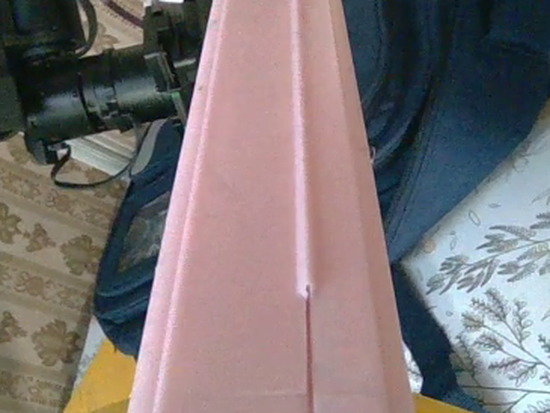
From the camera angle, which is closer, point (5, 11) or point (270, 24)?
point (270, 24)

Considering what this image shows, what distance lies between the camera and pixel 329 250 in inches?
2.85

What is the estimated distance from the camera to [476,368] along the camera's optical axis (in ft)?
1.030

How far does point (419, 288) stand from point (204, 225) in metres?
0.311

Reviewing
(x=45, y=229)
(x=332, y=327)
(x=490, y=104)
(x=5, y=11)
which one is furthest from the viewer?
(x=45, y=229)

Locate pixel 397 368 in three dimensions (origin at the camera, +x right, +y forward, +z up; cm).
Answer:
(1.3, 6.4, -1.7)

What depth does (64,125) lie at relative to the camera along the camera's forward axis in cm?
41.5

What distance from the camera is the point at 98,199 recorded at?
3.189 ft

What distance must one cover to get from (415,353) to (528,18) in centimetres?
19.1

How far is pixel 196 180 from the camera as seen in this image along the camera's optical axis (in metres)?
0.081

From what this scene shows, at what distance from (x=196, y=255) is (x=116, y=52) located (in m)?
0.375

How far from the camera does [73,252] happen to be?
0.916m

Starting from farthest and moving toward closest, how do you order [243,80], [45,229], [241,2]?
[45,229] → [241,2] → [243,80]

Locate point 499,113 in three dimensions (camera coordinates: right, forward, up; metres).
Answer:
(0.121, 0.318, 0.050)

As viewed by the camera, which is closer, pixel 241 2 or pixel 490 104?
pixel 241 2

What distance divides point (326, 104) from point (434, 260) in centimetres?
29.0

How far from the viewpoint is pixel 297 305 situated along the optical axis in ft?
0.219

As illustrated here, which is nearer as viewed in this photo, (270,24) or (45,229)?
(270,24)

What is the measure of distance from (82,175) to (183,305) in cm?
95.6

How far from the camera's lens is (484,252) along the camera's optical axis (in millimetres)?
338

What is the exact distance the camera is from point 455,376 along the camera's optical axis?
32.0 centimetres

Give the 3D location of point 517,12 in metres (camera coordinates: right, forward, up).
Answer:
(0.127, 0.309, 0.102)

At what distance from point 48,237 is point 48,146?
0.510 meters
